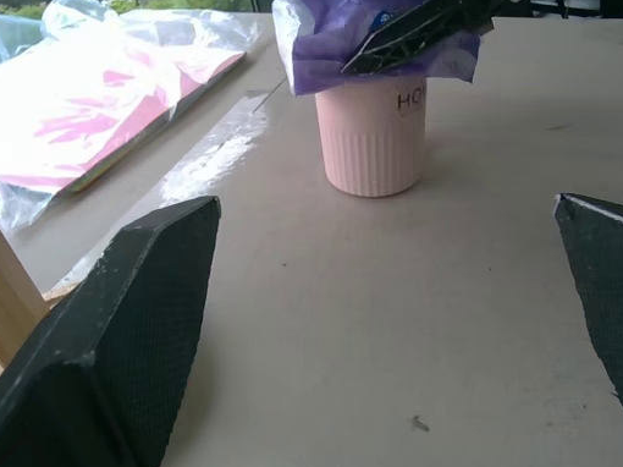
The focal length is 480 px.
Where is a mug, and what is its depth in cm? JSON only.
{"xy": [373, 138], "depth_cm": 31.6}
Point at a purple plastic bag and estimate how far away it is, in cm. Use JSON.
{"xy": [370, 22], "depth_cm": 26.1}
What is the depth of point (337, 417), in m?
0.217
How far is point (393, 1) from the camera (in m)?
0.267
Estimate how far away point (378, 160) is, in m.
0.328
